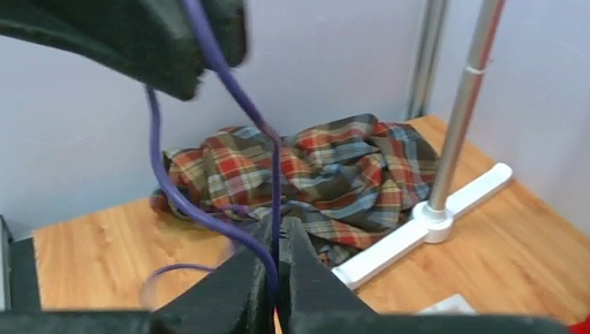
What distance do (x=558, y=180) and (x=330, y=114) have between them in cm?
37.8

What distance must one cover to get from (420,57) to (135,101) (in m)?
0.499

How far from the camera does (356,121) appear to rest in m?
0.724

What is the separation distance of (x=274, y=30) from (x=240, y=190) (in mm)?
252

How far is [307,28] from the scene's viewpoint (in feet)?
2.473

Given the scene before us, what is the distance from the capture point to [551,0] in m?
0.650

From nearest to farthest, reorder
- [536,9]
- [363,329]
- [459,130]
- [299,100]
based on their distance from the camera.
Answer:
1. [363,329]
2. [459,130]
3. [536,9]
4. [299,100]

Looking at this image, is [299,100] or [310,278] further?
[299,100]

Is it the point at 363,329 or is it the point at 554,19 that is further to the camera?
the point at 554,19

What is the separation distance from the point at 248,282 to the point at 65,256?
0.644 meters

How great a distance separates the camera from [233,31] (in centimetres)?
8.1

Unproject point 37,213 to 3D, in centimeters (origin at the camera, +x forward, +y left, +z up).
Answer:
(73.4, 38.0, -6.9)

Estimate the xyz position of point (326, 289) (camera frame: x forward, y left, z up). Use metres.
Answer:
(0.089, -0.006, -0.022)

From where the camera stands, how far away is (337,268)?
61.5 cm

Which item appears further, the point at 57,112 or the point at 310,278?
the point at 57,112

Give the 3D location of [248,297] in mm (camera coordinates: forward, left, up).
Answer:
(84, 8, -22)

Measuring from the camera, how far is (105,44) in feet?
0.291

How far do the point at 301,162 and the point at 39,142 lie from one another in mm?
356

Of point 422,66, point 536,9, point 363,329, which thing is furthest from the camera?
point 422,66

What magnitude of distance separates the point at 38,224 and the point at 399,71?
2.117 feet

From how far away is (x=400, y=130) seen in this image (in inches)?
30.33

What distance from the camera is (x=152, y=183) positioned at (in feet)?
2.593

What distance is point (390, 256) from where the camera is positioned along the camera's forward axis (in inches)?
25.05
